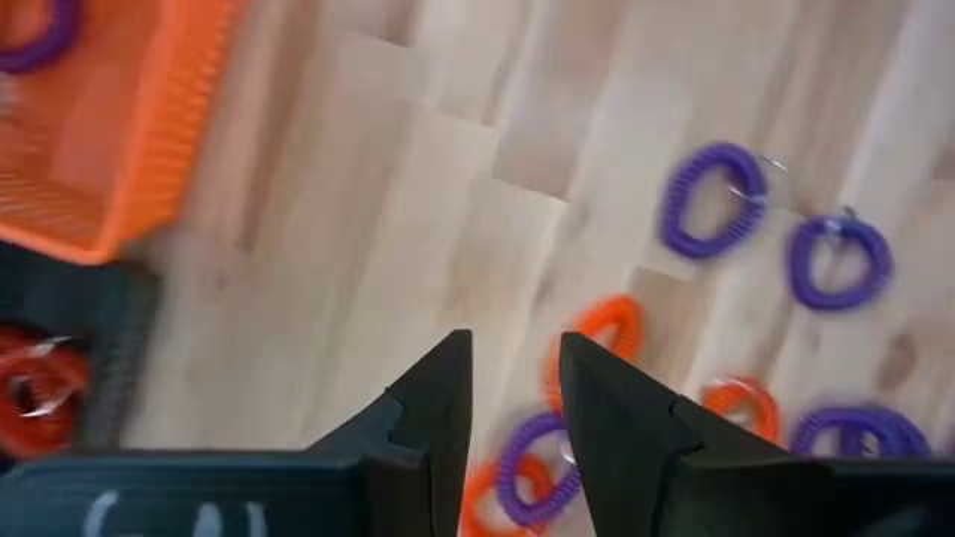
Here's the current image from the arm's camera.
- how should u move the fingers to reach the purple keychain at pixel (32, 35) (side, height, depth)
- Left: 20.2 centimeters, up: 8.1 centimeters and forward: 13.0 centimeters.
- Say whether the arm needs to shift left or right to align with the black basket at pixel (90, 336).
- Left.
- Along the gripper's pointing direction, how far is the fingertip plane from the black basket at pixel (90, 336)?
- Around 9.8 centimeters.
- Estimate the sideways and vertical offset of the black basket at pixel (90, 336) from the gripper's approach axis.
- Left: 18.9 centimeters and down: 4.6 centimeters.
